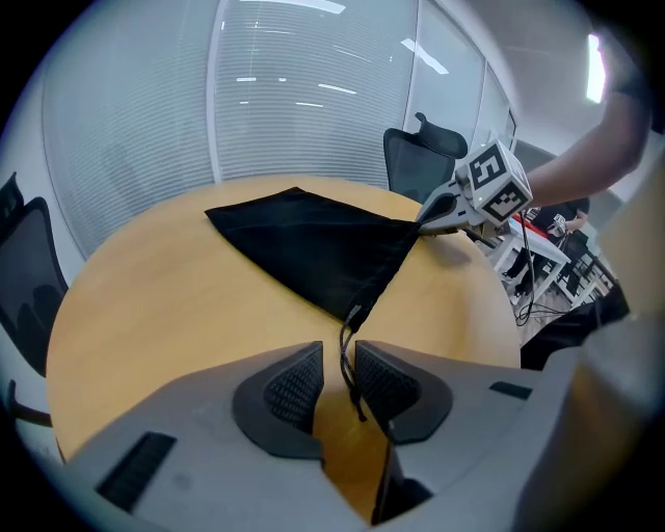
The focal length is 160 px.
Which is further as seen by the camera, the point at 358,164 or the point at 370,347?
the point at 358,164

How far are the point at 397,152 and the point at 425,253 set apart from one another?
0.607 m

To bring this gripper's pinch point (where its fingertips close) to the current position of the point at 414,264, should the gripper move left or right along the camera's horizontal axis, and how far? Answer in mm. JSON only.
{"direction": "right", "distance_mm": 95}

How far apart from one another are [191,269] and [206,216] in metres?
0.183

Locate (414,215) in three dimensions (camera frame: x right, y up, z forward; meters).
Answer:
(0.194, 0.121, 0.348)

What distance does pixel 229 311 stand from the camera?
0.116 metres

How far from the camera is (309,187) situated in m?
0.462

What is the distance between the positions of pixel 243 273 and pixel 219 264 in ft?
0.130

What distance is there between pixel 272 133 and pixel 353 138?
427mm

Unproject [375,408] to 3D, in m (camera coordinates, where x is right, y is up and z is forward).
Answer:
(0.025, -0.089, 0.075)

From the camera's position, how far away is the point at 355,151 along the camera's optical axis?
2.522ft

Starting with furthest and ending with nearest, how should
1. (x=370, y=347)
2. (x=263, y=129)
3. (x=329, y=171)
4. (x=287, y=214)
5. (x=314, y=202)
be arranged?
(x=329, y=171)
(x=263, y=129)
(x=314, y=202)
(x=287, y=214)
(x=370, y=347)

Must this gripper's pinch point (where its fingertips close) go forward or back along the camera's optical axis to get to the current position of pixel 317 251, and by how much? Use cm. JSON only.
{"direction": "forward", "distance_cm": 7.7}

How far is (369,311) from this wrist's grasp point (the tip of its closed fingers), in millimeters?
32

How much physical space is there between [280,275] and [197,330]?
89 millimetres

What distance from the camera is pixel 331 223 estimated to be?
25.0cm

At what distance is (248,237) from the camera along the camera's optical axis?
8.04 inches

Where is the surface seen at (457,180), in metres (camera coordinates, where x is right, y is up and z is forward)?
(0.191, 0.131, 0.188)

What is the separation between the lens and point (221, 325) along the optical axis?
4.11 inches

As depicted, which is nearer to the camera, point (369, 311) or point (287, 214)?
point (369, 311)

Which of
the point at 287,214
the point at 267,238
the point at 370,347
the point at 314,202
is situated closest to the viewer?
the point at 370,347

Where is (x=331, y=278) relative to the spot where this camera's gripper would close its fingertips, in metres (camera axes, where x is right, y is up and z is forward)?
(-0.010, 0.040, 0.043)

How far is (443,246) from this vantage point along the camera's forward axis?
240mm

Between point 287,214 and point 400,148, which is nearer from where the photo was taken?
point 287,214

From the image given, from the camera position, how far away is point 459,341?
10.8 cm

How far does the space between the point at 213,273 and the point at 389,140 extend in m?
0.756

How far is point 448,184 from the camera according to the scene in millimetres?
216
